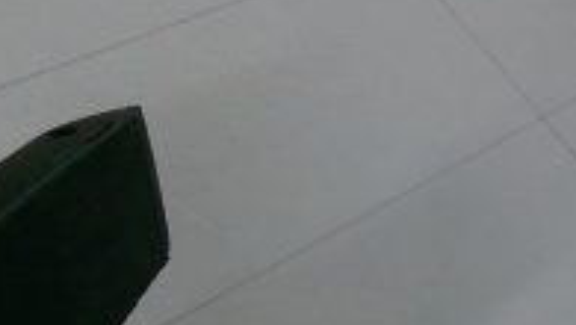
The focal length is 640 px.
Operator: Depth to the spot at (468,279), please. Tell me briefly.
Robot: About 18.2 cm.
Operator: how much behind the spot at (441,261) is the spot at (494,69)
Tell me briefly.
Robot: It's 3.6 cm farther away.
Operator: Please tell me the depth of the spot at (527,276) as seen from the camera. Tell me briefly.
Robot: It's 18.1 cm away.
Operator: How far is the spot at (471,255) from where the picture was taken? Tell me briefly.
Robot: Estimated at 18.6 cm.
